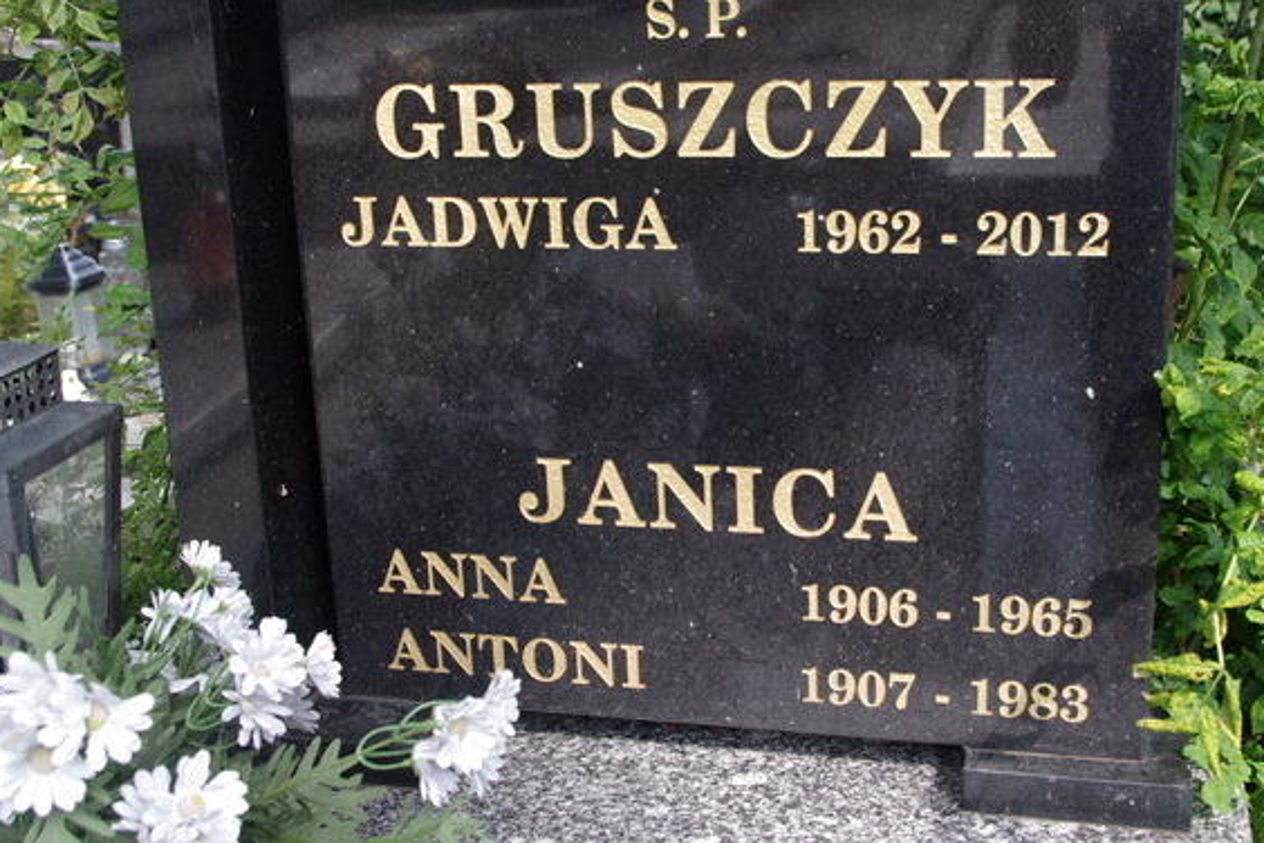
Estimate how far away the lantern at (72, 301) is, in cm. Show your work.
Opposite edges: (36, 274), (108, 375)
True span: about 19.5 cm
Span in the image = sqrt((108 - 36)^2 + (375 - 274)^2) = 124 px
Focal length: about 1670 px
Distance from the camera = focal length * true span / span in the image = 1670 * 19.5 / 124 = 262.6 cm
